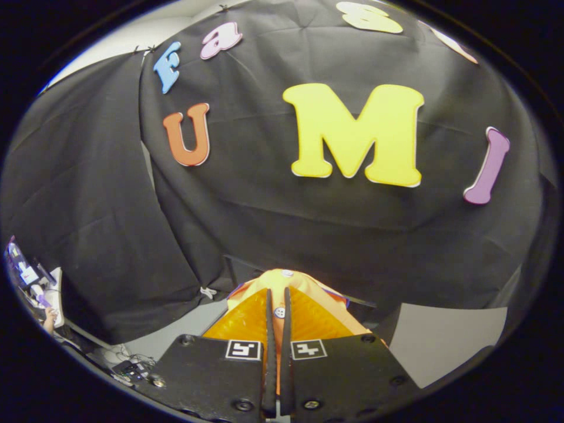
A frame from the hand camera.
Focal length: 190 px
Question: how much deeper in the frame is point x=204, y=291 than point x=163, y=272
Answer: 249 mm.

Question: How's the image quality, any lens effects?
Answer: Fairly clear, strong fisheye distortion, dark corners

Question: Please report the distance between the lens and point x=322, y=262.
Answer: Looks like 685 mm.

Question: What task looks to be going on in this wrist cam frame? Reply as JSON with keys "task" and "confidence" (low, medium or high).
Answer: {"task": "possibly picking or arranging colored letters on a black cloth", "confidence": "low"}

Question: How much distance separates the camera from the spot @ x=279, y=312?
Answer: The depth is 105 mm.

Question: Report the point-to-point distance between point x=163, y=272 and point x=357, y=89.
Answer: Approximately 1411 mm.

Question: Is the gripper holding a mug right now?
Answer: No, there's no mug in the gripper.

